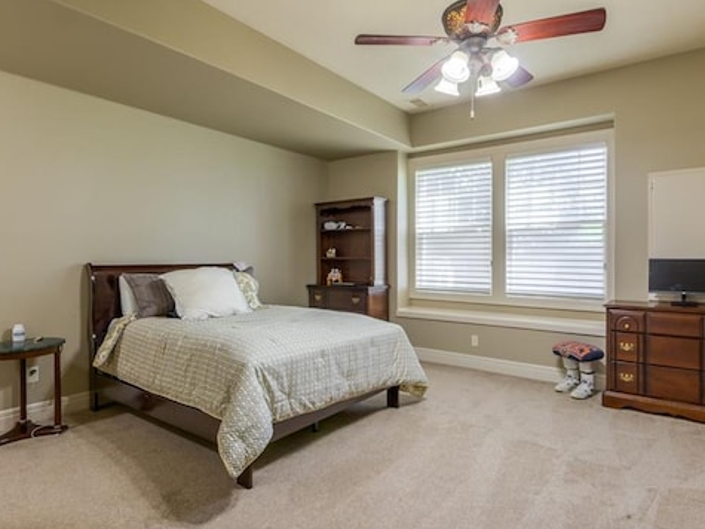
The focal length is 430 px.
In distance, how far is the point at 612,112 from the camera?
3.57 metres

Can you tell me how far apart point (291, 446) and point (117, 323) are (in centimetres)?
166

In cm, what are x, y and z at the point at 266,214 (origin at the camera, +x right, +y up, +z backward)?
(-95, 57, -494)

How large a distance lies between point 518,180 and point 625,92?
1212 millimetres

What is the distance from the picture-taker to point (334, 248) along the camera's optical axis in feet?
18.1

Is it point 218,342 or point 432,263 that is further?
point 432,263

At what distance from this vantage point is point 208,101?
3.57 m

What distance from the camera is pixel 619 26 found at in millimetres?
2870

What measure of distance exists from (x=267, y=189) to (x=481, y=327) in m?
2.80

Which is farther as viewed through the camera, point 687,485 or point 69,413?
point 69,413

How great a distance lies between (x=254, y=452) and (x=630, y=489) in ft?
6.26

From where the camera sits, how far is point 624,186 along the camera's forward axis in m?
3.54

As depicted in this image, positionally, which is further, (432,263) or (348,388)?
(432,263)

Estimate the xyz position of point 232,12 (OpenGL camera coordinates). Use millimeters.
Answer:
(-796, 1692, -2933)

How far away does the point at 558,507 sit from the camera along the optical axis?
1991mm

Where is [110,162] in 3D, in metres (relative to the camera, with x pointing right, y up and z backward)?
(-1.97, 0.84, -3.69)

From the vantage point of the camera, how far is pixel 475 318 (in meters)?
4.48

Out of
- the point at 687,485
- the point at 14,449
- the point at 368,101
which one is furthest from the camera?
the point at 368,101

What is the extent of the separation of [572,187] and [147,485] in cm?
406

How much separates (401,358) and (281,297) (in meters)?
2.23

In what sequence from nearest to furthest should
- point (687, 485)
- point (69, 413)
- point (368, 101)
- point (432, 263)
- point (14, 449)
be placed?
point (687, 485) < point (14, 449) < point (69, 413) < point (368, 101) < point (432, 263)

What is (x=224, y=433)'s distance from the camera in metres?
2.20

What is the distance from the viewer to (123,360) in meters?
3.17
